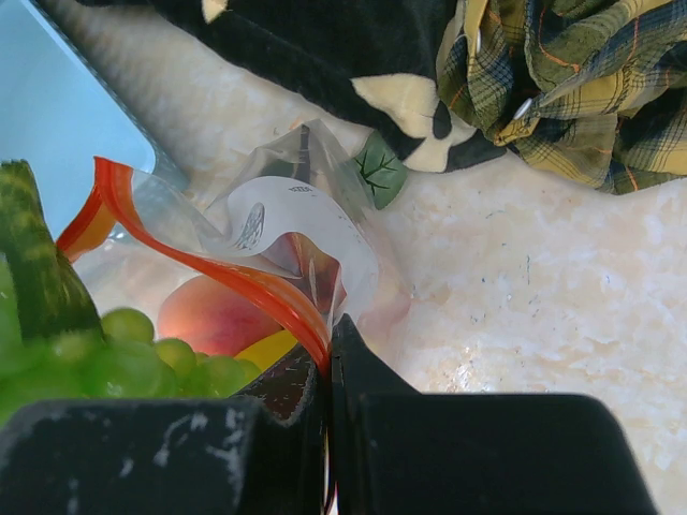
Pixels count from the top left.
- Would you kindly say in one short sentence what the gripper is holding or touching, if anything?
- The gripper is holding the orange edge of a clear plastic bag.
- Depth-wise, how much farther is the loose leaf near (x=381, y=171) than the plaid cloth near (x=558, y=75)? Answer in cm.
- Roughly 16.1cm.
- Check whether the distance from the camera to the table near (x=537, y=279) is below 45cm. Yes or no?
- Yes
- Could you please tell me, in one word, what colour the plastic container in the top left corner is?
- Blue
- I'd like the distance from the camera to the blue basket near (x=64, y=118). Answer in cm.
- Close to 39.6cm.
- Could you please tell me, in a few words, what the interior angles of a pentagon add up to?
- 540 degrees
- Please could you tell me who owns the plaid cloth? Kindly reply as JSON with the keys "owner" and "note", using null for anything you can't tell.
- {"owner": null, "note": "I can't tell who owns the plaid cloth from a photo."}
